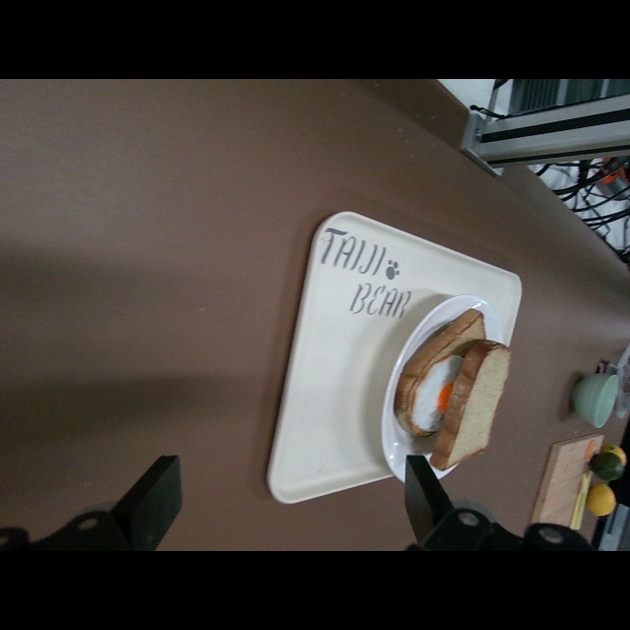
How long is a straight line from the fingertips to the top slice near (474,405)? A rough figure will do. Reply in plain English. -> Distance is 31 cm.
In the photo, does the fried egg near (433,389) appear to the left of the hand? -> No.
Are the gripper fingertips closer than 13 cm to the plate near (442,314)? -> No.
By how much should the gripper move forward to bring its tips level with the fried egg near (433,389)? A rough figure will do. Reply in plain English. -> 24 cm forward.
